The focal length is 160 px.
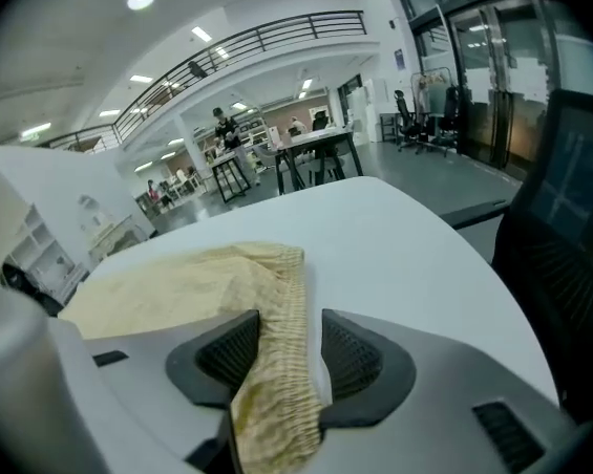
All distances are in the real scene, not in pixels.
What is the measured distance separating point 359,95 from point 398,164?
3.166 meters

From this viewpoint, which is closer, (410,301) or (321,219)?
(410,301)

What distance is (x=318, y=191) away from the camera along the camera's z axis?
28.5 centimetres

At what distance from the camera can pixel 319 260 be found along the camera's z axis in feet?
0.541

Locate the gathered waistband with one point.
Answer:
(272, 386)

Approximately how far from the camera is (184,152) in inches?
178.25

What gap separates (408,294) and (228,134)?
11.033ft

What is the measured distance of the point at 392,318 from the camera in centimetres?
10.1

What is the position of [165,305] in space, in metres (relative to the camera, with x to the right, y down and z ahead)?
(-0.153, 0.082, 0.146)

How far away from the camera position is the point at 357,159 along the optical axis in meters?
1.252

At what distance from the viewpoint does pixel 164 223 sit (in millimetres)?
3403

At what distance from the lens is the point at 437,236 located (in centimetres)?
14.1

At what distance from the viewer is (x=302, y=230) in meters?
0.212

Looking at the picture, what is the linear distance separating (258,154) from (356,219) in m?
1.970

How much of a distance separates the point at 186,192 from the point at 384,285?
6.542m

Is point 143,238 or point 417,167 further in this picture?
point 143,238

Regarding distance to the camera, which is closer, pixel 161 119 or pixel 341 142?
pixel 341 142

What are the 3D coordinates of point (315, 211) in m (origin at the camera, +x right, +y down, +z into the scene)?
(0.029, -0.039, 0.239)
